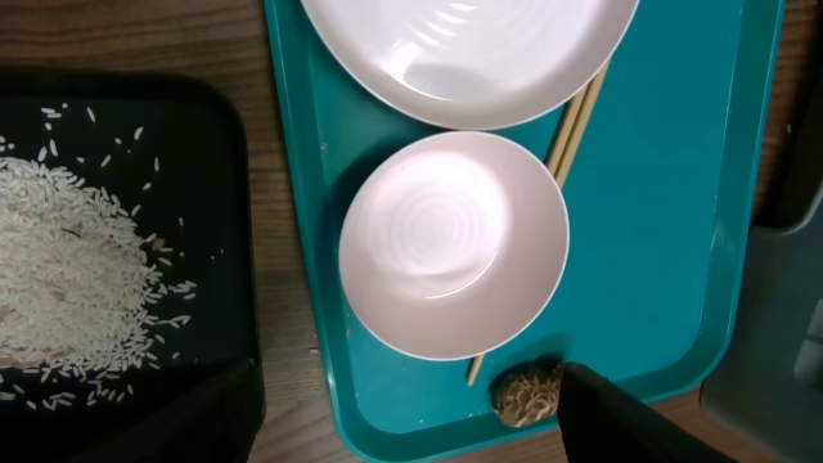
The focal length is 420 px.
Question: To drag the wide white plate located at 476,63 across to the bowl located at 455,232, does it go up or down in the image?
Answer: Down.

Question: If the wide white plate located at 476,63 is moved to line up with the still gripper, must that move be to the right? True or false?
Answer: False.

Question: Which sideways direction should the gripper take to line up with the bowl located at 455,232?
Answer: Right.

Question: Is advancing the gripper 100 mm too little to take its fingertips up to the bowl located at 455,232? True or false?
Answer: True.

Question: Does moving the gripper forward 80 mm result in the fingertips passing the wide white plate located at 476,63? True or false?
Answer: False.

